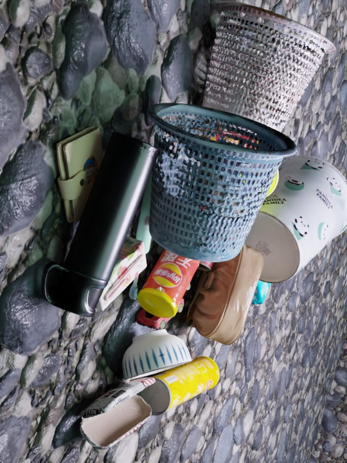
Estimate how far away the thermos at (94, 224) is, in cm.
78.4
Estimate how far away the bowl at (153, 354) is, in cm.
99.7
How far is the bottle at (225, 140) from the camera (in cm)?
110.5
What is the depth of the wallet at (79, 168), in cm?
79.5
